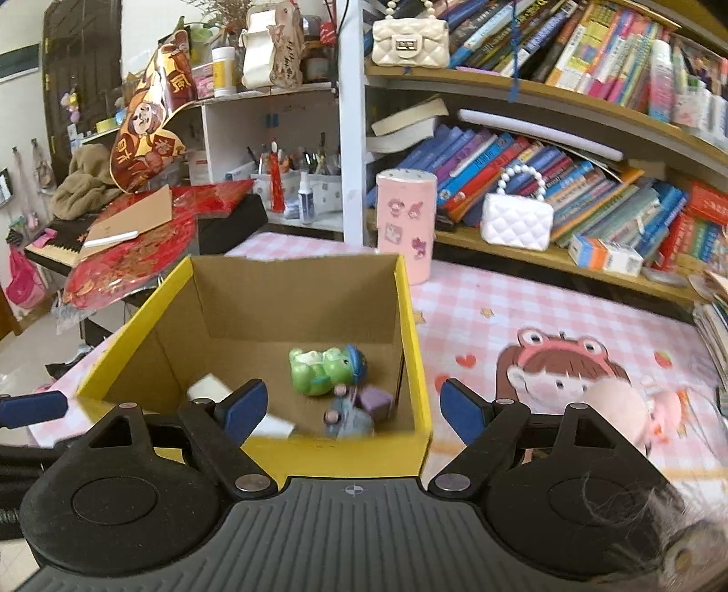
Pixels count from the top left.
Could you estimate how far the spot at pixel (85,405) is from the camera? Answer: Approx. 175 mm.
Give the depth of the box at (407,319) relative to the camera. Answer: Approx. 255 mm.
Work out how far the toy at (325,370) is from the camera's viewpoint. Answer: Approx. 317 mm.
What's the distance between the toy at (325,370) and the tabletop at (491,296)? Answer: Approx. 302 mm.
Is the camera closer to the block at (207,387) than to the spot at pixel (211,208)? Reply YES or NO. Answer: YES.
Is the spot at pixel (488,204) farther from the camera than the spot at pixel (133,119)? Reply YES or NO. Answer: NO.
